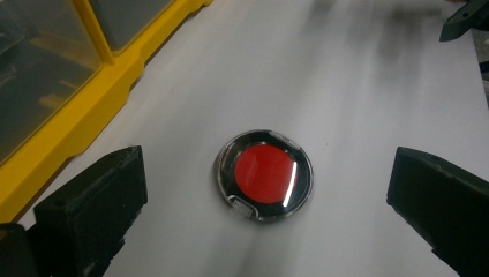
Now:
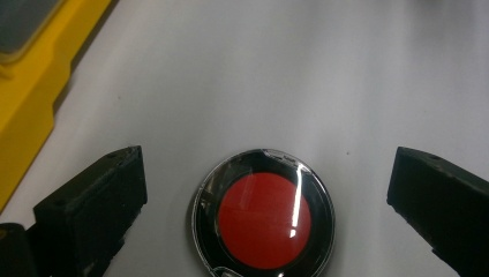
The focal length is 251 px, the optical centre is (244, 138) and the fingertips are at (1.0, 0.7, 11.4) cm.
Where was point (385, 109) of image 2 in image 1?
[355, 119]
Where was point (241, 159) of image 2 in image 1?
[253, 134]
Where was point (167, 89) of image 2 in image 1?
[205, 88]
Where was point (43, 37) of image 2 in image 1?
[135, 43]
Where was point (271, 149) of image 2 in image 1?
[274, 131]
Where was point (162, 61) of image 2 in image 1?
[204, 70]
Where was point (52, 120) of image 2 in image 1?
[126, 97]
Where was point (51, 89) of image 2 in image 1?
[132, 76]
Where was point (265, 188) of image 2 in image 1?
[267, 154]
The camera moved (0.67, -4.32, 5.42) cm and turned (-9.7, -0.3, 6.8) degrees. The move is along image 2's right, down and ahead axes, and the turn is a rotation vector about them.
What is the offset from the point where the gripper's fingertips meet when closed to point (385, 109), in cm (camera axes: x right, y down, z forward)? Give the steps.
In image 1: (355, 119)
Lens distortion: small
Without the rotation = (355, 119) rotated by (9.7, 0.3, -6.8) degrees = (354, 62)
Disparity in y = 62 - 109 = -47 px
Pixels from centre = 62 - 138 = -76 px
Depth = (focal length × move down - pixels from centre × move ahead) / disparity = (251 × (-4.32) - (-76) × 5.42) / (-47) = (-1084.32 - (-411.92)) / (-47) = -672.4 / (-47) = 14.3 cm
Right of the camera = (x - centre x) × depth / focal length = (385 - 244) × 14.3 / 251 = 8.0 cm
Down from the camera = (y - centre y) × depth / focal length = (109 - 138) × 14.3 / 251 = -1.7 cm
From the fingertips = (right, down, depth) - fingertips = (8.0, -1.7, 14.3) - (1.0, 0.7, 11.4) = (7.0, -2.4, 2.9) cm
Between the fingers? no
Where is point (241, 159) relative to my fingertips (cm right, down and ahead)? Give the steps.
In image 1: (253, 134)
Lens distortion: small
Without the rotation = (253, 134) rotated by (9.7, 0.3, -6.8) degrees = (251, 90)
Disparity in y = 90 - 159 = -69 px
Pixels from centre = 90 - 138 = -48 px
Depth = (focal length × move down - pixels from centre × move ahead) / disparity = (251 × (-4.32) - (-48) × 5.42) / (-69) = (-1084.32 - (-260.16)) / (-69) = -824.16 / (-69) = 11.9 cm
Right of the camera = (x - centre x) × depth / focal length = (241 - 244) × 11.9 / 251 = -0.1 cm
Down from the camera = (y - centre y) × depth / focal length = (159 - 138) × 11.9 / 251 = 1.0 cm
From the fingertips = (right, down, depth) - fingertips = (-0.1, 1.0, 11.9) - (1.0, 0.7, 11.4) = (-1.1, 0.3, 0.5) cm
Between the fingers? yes
